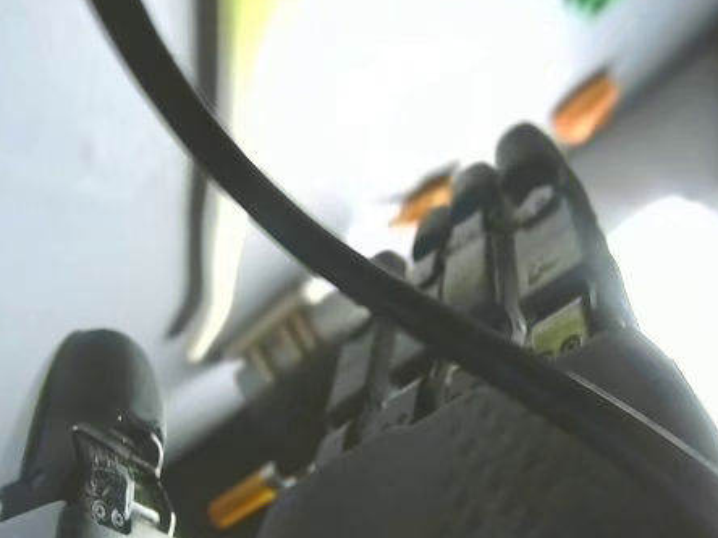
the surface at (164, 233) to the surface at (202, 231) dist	23 millimeters.
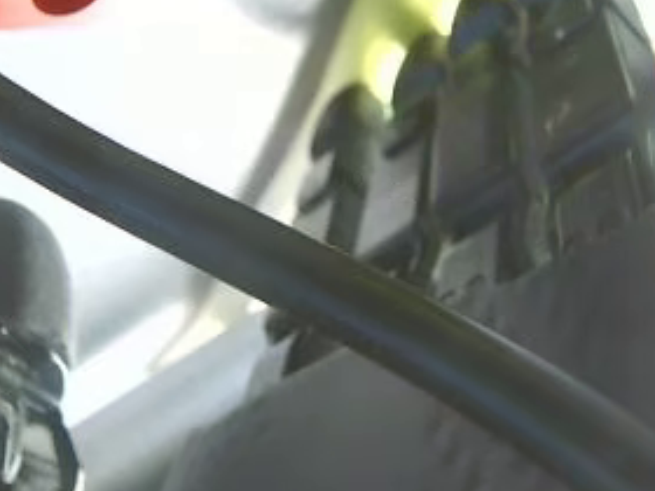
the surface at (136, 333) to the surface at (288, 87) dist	190 millimeters.
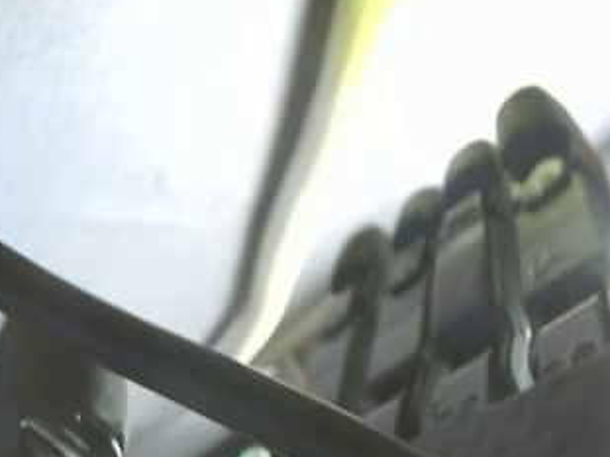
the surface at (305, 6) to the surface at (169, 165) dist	76 millimeters.
